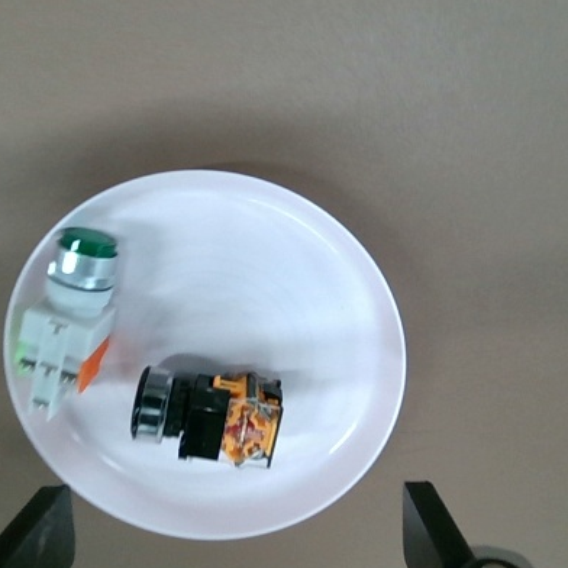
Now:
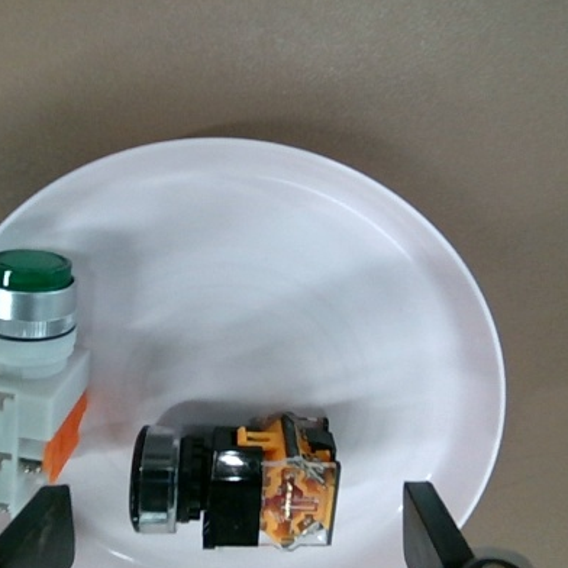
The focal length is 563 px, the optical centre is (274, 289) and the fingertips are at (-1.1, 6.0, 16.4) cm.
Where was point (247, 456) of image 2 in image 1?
[219, 395]
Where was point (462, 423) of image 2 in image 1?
[376, 397]
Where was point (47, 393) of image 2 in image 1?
[89, 327]
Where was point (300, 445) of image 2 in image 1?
[257, 393]
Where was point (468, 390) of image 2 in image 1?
[382, 374]
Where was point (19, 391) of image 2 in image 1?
[71, 323]
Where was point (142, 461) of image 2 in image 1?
[145, 389]
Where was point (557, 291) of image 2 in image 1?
[453, 311]
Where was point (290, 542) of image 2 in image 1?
[240, 462]
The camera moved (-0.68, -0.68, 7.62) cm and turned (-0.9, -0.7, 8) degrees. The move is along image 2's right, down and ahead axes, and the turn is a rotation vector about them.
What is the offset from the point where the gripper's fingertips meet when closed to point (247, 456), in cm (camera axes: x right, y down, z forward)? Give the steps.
Same point in image 1: (219, 395)
Lens distortion: small
With the camera's turn undone = (219, 395) rotated by (0.9, 0.7, -8) degrees = (241, 392)
Disparity in y = 392 − 456 = -64 px
Pixels from centre = 392 − 289 = 103 px
Depth = (focal length × move down − pixels from centre × move ahead) ÷ disparity = (563 × (-0.68) − 103 × 7.62) ÷ (-64) = (-382.84 − 784.86) ÷ (-64) = -1167.7 ÷ (-64) = 18.2 cm
Right of the camera = (x − centre x) × depth ÷ focal length = (247 − 274) × 18.2 ÷ 563 = -0.9 cm
Down from the camera = (y − centre y) × depth ÷ focal length = (456 − 289) × 18.2 ÷ 563 = 5.4 cm
Offset = (right, down, depth) − fingertips = (-0.9, 5.4, 18.2) − (-1.1, 6.0, 16.4) = (0.2, -0.6, 1.8) cm
Would closing now pinch that exact spot? no
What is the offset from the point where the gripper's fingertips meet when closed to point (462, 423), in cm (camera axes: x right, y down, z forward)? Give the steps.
Same point in image 1: (376, 397)
Lens distortion: small
With the camera's turn undone = (376, 397) rotated by (0.9, 0.7, -8) degrees = (396, 372)
Disparity in x = 396 − 462 = -66 px
Pixels from centre = 396 − 274 = 122 px
Depth = (focal length × move right − pixels from centre × move ahead) ÷ disparity = (563 × (-0.68) − 122 × 7.62) ÷ (-66) = (-382.84 − 929.64) ÷ (-66) = -1312.48 ÷ (-66) = 19.9 cm
Right of the camera = (x − centre x) × depth ÷ focal length = (462 − 274) × 19.9 ÷ 563 = 6.6 cm
Down from the camera = (y − centre y) × depth ÷ focal length = (423 − 289) × 19.9 ÷ 563 = 4.7 cm
Offset = (right, down, depth) − fingertips = (6.6, 4.7, 19.9) − (-1.1, 6.0, 16.4) = (7.7, -1.3, 3.5) cm
Would closing now pinch that exact spot? no
